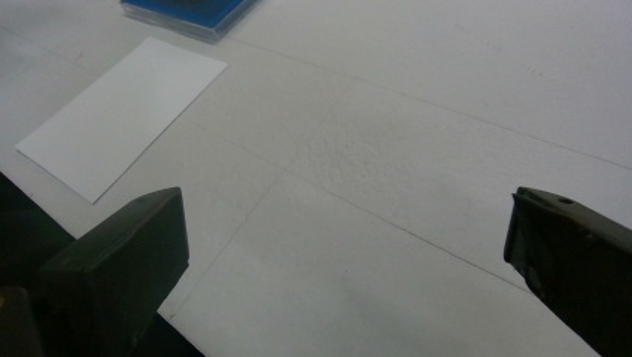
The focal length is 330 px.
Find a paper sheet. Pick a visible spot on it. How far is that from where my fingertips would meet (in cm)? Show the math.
Where the fingertips would meet: at (341, 197), depth ≈ 11.2 cm
Paper sheet: at (88, 143), depth ≈ 25.0 cm
Forward = object depth - fingertip depth = 25.0 - 11.2 = 13.8 cm
Right of the fingertips ≈ -18.5 cm
Down from the fingertips ≈ -3.3 cm
Total distance = √(forward² + right² + down²) = √(13.8² + (-18.5)² + (-3.3)²) = 23.3 cm
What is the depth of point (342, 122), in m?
0.23
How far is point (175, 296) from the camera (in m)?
0.18
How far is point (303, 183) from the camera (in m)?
0.20
